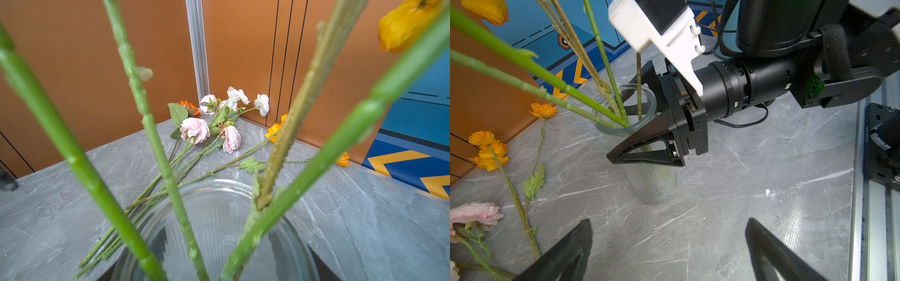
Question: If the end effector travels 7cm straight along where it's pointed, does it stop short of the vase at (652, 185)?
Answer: Yes

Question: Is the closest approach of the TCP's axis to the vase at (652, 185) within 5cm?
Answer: No

